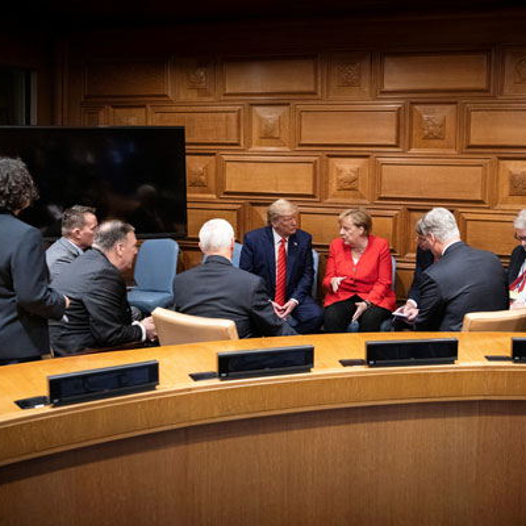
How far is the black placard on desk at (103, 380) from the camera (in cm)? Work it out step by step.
Edge pixels: (47, 391), (158, 374)
Physical size ≈ 30.9 cm
Size in the image = √((158 - 47)² + (391 - 374)²) = 112 px
Focal length ≈ 740 px
Distance from the camera = focal length × physical size / size in the image = 740 × 30.9 / 112 = 204.2 cm
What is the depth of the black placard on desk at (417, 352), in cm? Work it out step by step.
Edge pixels: (365, 353), (458, 350)
Physical size ≈ 29.9 cm
Size in the image = √((458 - 365)² + (353 - 350)²) = 93 px
Distance from the camera = focal length × physical size / size in the image = 740 × 29.9 / 93 = 237.9 cm
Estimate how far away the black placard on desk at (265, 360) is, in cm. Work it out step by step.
Edge pixels: (217, 367), (314, 358)
Physical size ≈ 29.7 cm
Size in the image = √((314 - 217)² + (367 - 358)²) = 97 px
Distance from the camera = focal length × physical size / size in the image = 740 × 29.7 / 97 = 226.6 cm
